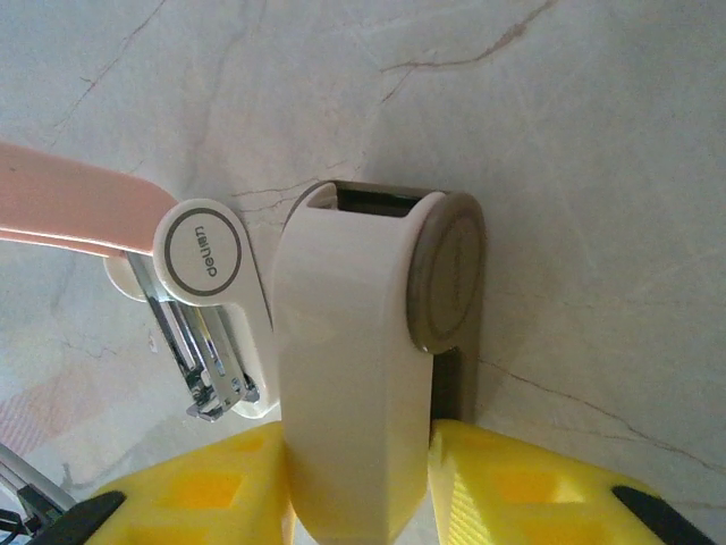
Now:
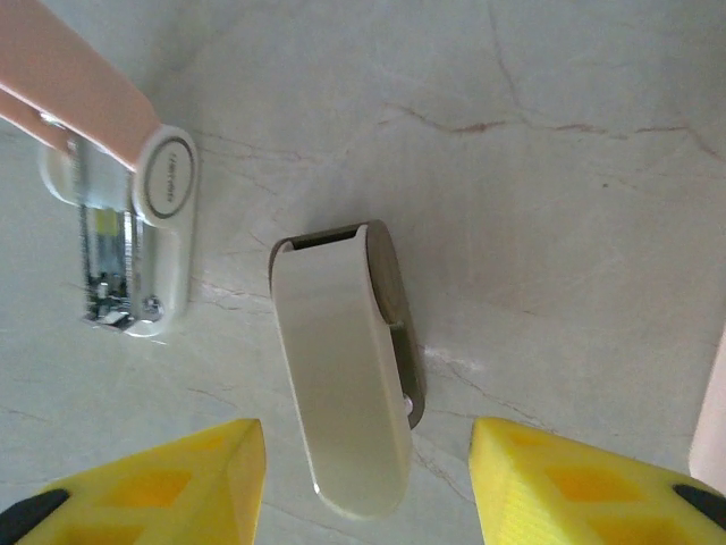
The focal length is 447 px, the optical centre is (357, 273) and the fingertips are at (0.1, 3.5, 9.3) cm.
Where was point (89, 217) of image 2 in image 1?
[166, 312]
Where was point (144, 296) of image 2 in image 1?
[232, 379]
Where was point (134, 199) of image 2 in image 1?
[163, 284]
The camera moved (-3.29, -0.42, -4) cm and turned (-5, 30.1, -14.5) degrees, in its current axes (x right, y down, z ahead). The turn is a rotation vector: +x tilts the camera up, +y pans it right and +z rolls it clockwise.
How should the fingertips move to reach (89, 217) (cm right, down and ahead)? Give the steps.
Same point in image 1: (166, 312)
Lens distortion: small
Corrected for the turn = (166, 312) rotated by (5, -30.1, 14.5) degrees = (-240, 166)
Disparity in x = -240 - 89 = -329 px
Pixels from centre = -240 - 357 = -597 px
Depth = (focal length * move right - pixels from centre * move ahead) / disparity = (447 * (-3.29) - (-597) * (-4)) / (-329) = (-1470.63 - 2388) / (-329) = -3858.63 / (-329) = 11.7 cm
Right of the camera = (x - centre x) * depth / focal length = (89 - 357) * 11.7 / 447 = -7.0 cm
Down from the camera = (y - centre y) * depth / focal length = (217 - 273) * 11.7 / 447 = -1.5 cm
Offset = (right, down, depth) - fingertips = (-7.0, -1.5, 11.7) - (0.1, 3.5, 9.3) = (-7.1, -5.0, 2.4) cm
Between the fingers? no
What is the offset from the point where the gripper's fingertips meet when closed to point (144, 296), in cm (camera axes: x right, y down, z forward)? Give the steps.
Same point in image 1: (232, 379)
Lens distortion: small
Corrected for the turn = (232, 379) rotated by (5, -30.1, 14.5) degrees = (-124, 286)
Disparity in x = -124 - 144 = -268 px
Pixels from centre = -124 - 357 = -481 px
Depth = (focal length * move right - pixels from centre * move ahead) / disparity = (447 * (-3.29) - (-481) * (-4)) / (-268) = (-1470.63 - 1924) / (-268) = -3394.63 / (-268) = 12.7 cm
Right of the camera = (x - centre x) * depth / focal length = (144 - 357) * 12.7 / 447 = -6.1 cm
Down from the camera = (y - centre y) * depth / focal length = (296 - 273) * 12.7 / 447 = 0.7 cm
Offset = (right, down, depth) - fingertips = (-6.1, 0.7, 12.7) - (0.1, 3.5, 9.3) = (-6.2, -2.8, 3.4) cm
Between the fingers? no
